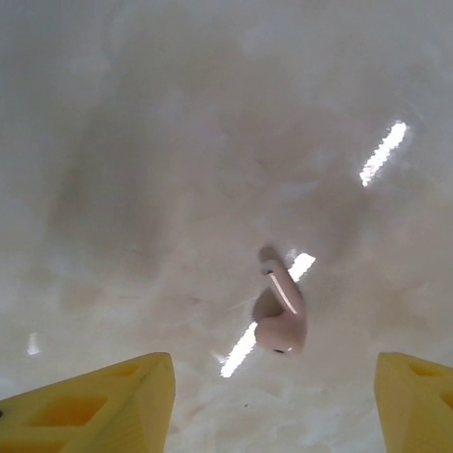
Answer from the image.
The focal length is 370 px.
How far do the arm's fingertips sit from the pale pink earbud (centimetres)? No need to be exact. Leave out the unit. 3
